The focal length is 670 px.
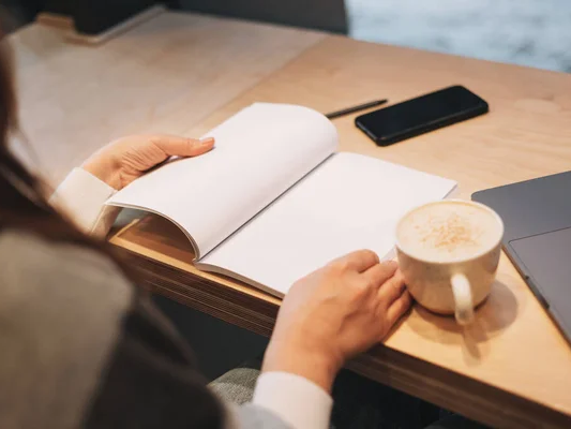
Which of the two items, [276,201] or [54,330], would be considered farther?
[276,201]

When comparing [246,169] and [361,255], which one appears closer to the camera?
[361,255]

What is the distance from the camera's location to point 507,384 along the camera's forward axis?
61cm

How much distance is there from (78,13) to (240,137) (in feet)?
3.12

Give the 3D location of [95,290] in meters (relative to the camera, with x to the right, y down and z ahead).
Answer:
(-0.13, 0.05, 0.45)

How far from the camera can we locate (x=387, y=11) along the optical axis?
57.6 inches

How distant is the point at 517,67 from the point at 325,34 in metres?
0.44

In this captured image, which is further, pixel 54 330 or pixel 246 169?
pixel 246 169

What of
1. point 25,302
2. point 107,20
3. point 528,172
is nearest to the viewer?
point 25,302

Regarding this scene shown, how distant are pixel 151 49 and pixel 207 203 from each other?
847 mm

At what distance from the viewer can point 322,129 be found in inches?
37.6

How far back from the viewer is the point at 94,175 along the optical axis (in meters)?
0.95

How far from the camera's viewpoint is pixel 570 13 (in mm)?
1211

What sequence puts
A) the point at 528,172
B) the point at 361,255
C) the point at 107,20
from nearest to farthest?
the point at 361,255 → the point at 528,172 → the point at 107,20

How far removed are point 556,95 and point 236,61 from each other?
0.64m

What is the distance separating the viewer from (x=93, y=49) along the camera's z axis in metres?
1.64

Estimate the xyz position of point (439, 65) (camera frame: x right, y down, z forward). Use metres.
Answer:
(0.27, -0.26, 1.18)

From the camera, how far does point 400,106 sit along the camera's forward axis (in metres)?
1.06

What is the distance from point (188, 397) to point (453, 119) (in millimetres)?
677

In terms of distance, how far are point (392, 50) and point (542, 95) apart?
334 millimetres

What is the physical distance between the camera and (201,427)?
476mm

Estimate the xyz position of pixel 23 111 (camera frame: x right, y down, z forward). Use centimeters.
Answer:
(-56, -22, 141)

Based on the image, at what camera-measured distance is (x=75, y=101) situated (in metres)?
1.40
